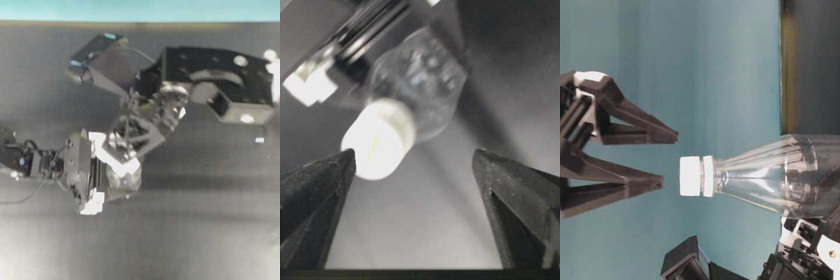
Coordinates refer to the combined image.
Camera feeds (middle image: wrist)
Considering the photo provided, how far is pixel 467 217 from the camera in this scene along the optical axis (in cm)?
44.4

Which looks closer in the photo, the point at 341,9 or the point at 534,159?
the point at 341,9

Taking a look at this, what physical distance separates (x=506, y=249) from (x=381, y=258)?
401 mm

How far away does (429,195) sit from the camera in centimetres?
44.2

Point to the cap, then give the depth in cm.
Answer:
[379, 137], 19.0 cm

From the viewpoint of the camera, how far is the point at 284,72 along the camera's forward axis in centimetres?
19.1

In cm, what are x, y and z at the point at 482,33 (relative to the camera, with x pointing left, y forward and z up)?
(-5.8, 35.7, 10.0)

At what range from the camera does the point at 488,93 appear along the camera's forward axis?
379 millimetres

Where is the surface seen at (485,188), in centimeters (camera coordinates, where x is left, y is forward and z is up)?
(-2.6, 15.2, -2.0)

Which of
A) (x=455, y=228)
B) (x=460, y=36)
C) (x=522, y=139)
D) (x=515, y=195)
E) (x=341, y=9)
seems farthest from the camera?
(x=455, y=228)

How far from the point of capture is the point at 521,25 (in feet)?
1.14

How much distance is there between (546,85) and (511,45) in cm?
5.1

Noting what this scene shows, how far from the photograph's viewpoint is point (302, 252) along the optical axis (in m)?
0.12

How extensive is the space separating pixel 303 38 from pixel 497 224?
4.74 inches

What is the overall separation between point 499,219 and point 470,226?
1.065 feet

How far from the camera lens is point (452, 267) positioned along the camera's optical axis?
18.85 inches

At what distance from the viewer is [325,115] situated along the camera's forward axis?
0.43 meters

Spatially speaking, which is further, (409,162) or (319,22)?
(409,162)
